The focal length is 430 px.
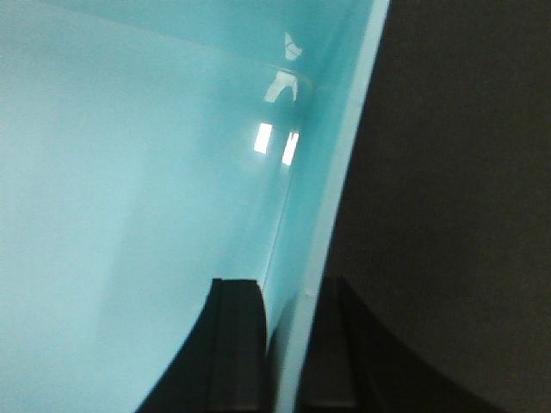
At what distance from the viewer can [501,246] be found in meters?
0.24

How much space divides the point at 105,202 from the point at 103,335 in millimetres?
61

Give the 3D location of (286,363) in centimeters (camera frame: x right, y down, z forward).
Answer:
(0.2, 3.4, 8.6)

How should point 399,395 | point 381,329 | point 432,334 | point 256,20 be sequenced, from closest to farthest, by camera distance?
1. point 399,395
2. point 381,329
3. point 256,20
4. point 432,334

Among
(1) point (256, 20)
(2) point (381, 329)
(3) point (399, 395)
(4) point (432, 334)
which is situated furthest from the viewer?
(4) point (432, 334)

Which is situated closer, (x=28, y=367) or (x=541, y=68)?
(x=28, y=367)

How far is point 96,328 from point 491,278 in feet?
0.67

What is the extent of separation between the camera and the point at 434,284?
9.25 inches

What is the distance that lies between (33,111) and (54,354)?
4.42 inches

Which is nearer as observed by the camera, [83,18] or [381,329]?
[381,329]

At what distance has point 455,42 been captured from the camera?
0.825 feet

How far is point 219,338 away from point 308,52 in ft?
0.45

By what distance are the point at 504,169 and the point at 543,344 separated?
0.315 feet

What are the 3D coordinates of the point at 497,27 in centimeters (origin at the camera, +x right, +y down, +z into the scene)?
(13.1, -9.8, 25.1)

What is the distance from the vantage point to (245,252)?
198 millimetres

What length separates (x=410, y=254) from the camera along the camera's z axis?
23.7cm

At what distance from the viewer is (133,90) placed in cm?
20.5

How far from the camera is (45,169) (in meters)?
0.20

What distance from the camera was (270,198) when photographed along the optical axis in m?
0.20

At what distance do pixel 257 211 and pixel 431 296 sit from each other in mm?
111

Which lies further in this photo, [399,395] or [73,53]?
[73,53]

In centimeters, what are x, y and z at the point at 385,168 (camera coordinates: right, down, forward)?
(6.4, -1.5, 24.6)

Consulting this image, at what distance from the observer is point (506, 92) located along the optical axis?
0.808 ft
